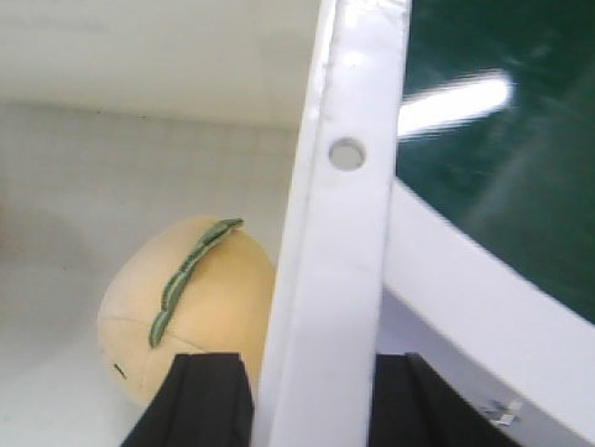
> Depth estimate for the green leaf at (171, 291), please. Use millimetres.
238
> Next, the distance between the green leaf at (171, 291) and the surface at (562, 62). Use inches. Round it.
15
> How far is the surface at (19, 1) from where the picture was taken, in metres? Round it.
0.26
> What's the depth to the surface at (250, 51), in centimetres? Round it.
27
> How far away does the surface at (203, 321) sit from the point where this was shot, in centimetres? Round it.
23
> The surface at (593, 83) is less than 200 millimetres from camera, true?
No
